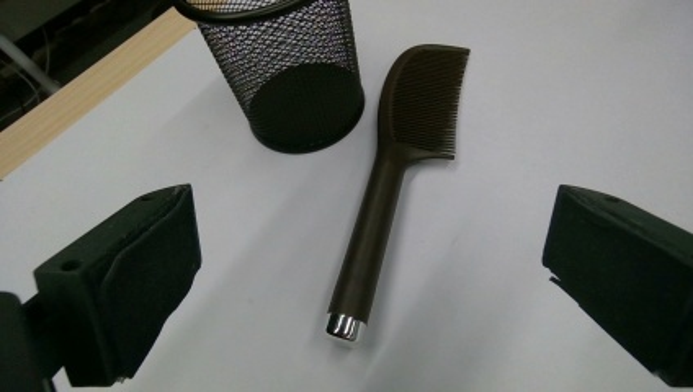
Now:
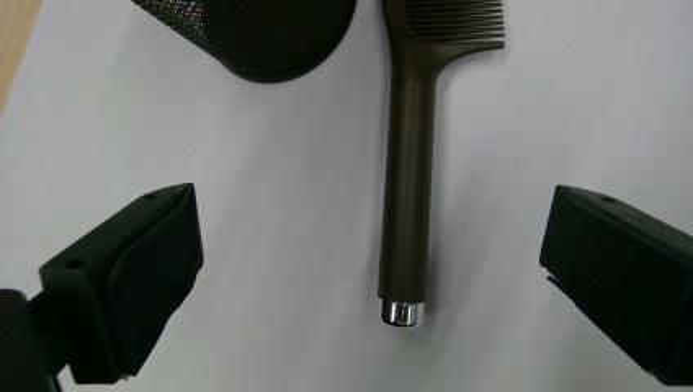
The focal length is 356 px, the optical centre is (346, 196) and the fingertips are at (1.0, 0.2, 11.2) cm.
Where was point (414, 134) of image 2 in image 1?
[382, 197]
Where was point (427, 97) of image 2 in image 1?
[397, 175]
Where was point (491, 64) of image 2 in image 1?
[445, 170]
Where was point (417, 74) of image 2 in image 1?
[393, 160]
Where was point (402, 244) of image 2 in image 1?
[358, 268]
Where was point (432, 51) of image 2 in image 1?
[405, 150]
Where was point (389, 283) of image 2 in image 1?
[341, 297]
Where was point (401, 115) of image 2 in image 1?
[376, 182]
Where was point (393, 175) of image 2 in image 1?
[360, 220]
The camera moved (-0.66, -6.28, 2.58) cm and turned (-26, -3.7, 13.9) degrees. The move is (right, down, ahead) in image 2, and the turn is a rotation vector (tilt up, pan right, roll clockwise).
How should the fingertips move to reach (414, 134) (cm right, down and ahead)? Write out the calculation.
Same point in image 1: (382, 197)
Lens distortion: small
With the camera's turn undone = (382, 197) rotated by (26, 3.7, -13.9) degrees = (389, 11)
Shift in y = 11 − 134 = -123 px
Pixels from centre = 11 − 196 = -185 px
Depth = (focal length × move down − pixels from centre × move ahead) / shift = (356 × (-6.28) − (-185) × 2.58) / (-123) = (-2235.68 − (-477.3)) / (-123) = -1758.38 / (-123) = 14.3 cm
Right of the camera = (x − centre x) × depth / focal length = (414 − 346) × 14.3 / 356 = 2.7 cm
Down from the camera = (y − centre y) × depth / focal length = (134 − 196) × 14.3 / 356 = -2.5 cm
Offset = (right, down, depth) − fingertips = (2.7, -2.5, 14.3) − (1.0, 0.2, 11.2) = (1.7, -2.7, 3.1) cm
Would the fingertips close on that exact spot? no
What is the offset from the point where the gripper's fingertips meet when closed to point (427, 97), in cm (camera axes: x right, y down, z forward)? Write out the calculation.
Same point in image 1: (397, 175)
Lens distortion: small
With the camera's turn undone = (397, 175) rotated by (26, 3.7, -13.9) degrees = (401, -22)
Shift in y = -22 − 97 = -119 px
Pixels from centre = -22 − 196 = -218 px
Depth = (focal length × move down − pixels from centre × move ahead) / shift = (356 × (-6.28) − (-218) × 2.58) / (-119) = (-2235.68 − (-562.44)) / (-119) = -1673.24 / (-119) = 14.1 cm
Right of the camera = (x − centre x) × depth / focal length = (427 − 346) × 14.1 / 356 = 3.2 cm
Down from the camera = (y − centre y) × depth / focal length = (97 − 196) × 14.1 / 356 = -3.9 cm
Offset = (right, down, depth) − fingertips = (3.2, -3.9, 14.1) − (1.0, 0.2, 11.2) = (2.2, -4.1, 2.9) cm
Would the fingertips close on that exact spot? no
